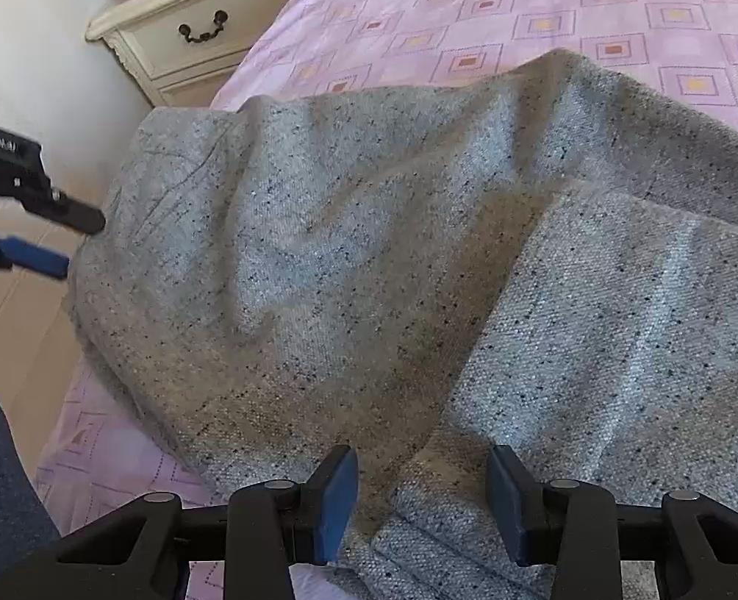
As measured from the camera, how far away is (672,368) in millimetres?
122

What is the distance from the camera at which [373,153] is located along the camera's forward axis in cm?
24.9

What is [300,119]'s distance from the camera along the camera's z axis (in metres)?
0.27

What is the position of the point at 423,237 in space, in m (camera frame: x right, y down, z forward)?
(0.018, -0.020, 0.180)

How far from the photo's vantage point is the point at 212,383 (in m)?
0.18

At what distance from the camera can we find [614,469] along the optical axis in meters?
0.12

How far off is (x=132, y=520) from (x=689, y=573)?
0.270 ft

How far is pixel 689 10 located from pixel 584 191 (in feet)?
0.73

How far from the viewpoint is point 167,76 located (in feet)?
3.24

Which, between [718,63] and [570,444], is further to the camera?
[718,63]

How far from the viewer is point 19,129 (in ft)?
2.71

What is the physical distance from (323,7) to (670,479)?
44.8 centimetres

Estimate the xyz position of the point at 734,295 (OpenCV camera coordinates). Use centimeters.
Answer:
(9.6, -0.2, 12.3)

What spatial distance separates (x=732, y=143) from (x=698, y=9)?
0.18 m

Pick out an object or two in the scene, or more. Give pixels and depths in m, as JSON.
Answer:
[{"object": "cream nightstand", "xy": [205, 13], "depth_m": 0.837}, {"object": "pink patterned bed sheet", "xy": [647, 5], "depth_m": 0.279}]

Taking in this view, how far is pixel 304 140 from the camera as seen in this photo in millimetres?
264

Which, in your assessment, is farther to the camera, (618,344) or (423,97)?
(423,97)

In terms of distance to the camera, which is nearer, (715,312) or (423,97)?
(715,312)
